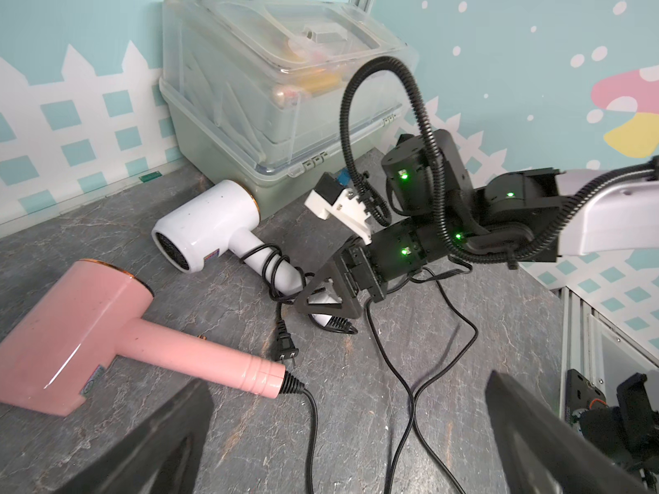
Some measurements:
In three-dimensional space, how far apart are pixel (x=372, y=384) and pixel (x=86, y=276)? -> About 33.1 cm apart.
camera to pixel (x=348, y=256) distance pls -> Roughly 29.8 cm from the viewpoint.
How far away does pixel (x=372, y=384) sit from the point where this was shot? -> Its depth is about 36.8 cm.
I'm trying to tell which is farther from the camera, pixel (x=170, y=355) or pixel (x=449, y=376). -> Pixel (x=449, y=376) is further.
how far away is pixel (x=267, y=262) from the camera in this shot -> About 35.7 cm from the camera.
